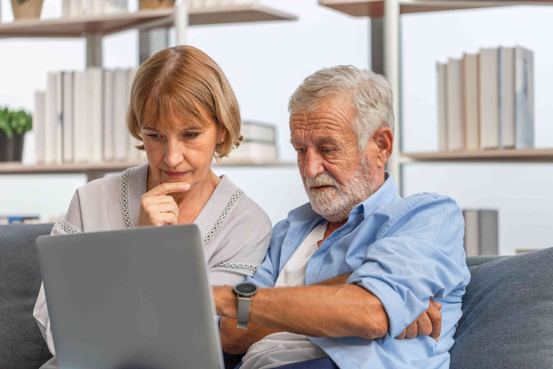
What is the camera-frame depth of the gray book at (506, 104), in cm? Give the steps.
Edges: (506, 47), (506, 148)
Physical span across the line of sight ≈ 36.5 cm
Span in pixels = 148 - 47 = 101 px
Focal length ≈ 550 px
Depth = focal length × physical span / span in pixels = 550 × 36.5 / 101 = 198.8 cm
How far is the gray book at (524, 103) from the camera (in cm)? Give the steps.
Edges: (524, 47), (524, 148)
Physical span across the line of sight ≈ 36.4 cm
Span in pixels = 148 - 47 = 101 px
Depth = focal length × physical span / span in pixels = 550 × 36.4 / 101 = 198.2 cm
